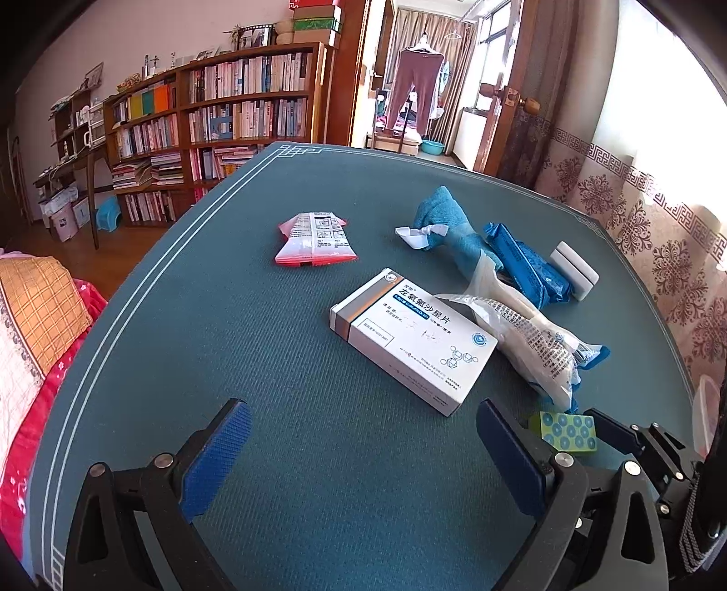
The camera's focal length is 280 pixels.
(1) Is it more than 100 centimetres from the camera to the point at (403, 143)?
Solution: yep
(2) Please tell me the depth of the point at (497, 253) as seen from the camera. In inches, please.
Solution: Roughly 8.9 inches.
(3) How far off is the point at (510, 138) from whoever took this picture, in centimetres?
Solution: I'd estimate 78.9 centimetres.
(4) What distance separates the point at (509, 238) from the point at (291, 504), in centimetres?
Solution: approx 25.6 centimetres
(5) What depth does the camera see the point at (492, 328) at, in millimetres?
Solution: About 183 millimetres.
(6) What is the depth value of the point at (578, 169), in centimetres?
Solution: Somewhere near 63.9 centimetres.
